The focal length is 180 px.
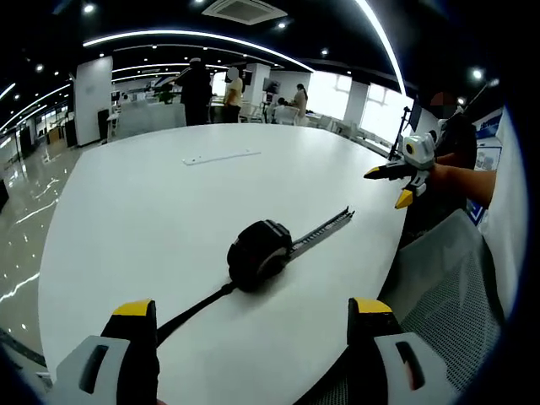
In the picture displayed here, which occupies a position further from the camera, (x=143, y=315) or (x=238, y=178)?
(x=238, y=178)

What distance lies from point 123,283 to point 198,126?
1009 millimetres

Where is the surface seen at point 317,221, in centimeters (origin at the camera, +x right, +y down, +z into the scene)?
(12.3, 1.4, 37.5)

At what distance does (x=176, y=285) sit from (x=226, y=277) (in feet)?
0.235

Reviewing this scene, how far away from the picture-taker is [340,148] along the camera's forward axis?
1103 millimetres

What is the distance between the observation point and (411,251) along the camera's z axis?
0.979 feet

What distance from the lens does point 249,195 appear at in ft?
1.357

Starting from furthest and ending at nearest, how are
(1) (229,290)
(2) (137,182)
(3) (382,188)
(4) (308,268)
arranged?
(3) (382,188)
(2) (137,182)
(4) (308,268)
(1) (229,290)

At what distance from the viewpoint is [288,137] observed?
101.3cm

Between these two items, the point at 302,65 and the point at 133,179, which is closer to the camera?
the point at 133,179

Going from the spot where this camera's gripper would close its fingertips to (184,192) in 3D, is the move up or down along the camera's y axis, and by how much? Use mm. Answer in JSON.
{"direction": "up", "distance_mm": 110}

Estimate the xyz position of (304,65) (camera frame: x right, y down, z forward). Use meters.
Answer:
(1.509, -5.237, 4.482)

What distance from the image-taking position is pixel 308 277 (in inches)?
10.13

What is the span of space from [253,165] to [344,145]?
110.6cm

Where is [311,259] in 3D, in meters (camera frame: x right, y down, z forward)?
(0.085, 0.075, 0.287)

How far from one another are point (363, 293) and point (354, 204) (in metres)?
0.302

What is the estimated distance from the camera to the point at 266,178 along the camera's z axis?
0.496 metres

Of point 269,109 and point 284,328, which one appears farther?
point 269,109

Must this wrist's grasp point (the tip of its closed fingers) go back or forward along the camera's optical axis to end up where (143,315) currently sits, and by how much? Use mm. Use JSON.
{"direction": "back", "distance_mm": 45}

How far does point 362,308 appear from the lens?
82 millimetres

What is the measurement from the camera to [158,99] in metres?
2.933

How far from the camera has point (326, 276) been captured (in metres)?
0.263

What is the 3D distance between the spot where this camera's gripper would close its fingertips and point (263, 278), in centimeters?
11.9

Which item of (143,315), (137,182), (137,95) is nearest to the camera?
(143,315)

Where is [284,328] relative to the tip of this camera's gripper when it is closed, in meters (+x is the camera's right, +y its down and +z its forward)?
(0.026, 0.082, 0.073)

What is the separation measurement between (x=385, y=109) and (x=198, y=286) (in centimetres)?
611.8

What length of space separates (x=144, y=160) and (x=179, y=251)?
43.1 cm
